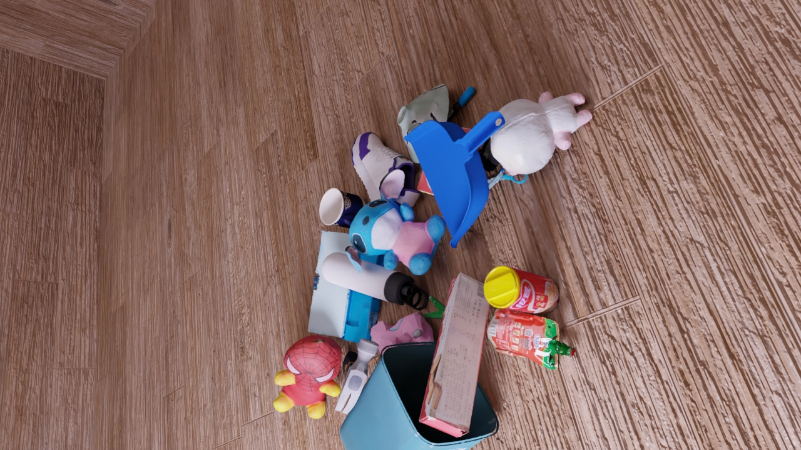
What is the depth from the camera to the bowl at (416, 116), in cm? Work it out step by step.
Opposite edges: (446, 85), (406, 144)
Actual size parallel to the image plane: about 14.9 cm
Size in pixels = sqrt((446 - 406)^2 + (144 - 85)^2) = 71 px
Focal length: about 570 px
Distance from the camera = focal length * actual size / size in pixels = 570 * 14.9 / 71 = 119.6 cm
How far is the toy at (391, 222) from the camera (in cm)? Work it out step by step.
Opposite edges: (360, 209), (431, 265)
Actual size parallel to the image plane: about 18.2 cm
Size in pixels = sqrt((431 - 360)^2 + (265 - 209)^2) = 90 px
Distance from the camera = focal length * actual size / size in pixels = 570 * 18.2 / 90 = 115.3 cm
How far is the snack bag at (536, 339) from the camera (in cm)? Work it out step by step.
Opposite edges: (488, 324), (574, 352)
Actual size parallel to the image plane: about 15.2 cm
Size in pixels = sqrt((574 - 488)^2 + (352 - 324)^2) = 90 px
Distance from the camera = focal length * actual size / size in pixels = 570 * 15.2 / 90 = 96.3 cm
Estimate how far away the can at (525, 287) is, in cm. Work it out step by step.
Opposite edges: (483, 284), (559, 296)
Actual size parallel to the image plane: about 12.5 cm
Size in pixels = sqrt((559 - 483)^2 + (296 - 284)^2) = 77 px
Distance from the camera = focal length * actual size / size in pixels = 570 * 12.5 / 77 = 92.5 cm
